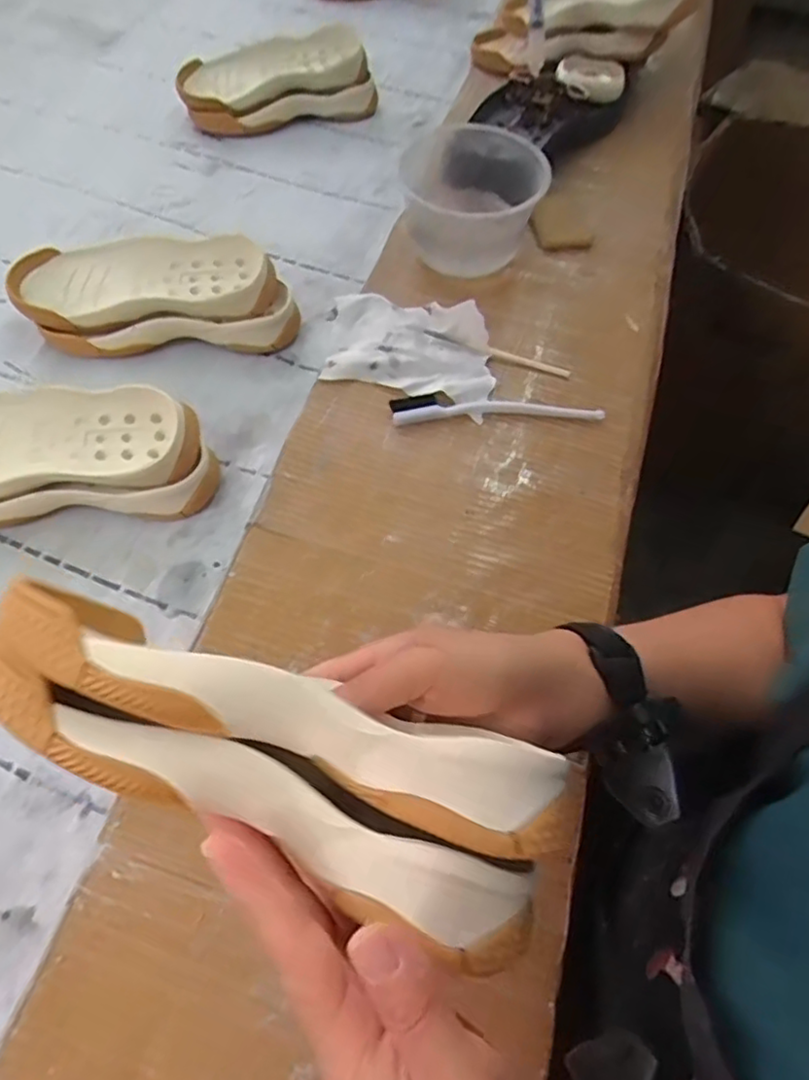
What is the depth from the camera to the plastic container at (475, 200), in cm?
58.7
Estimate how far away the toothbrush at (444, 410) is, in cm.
51.6
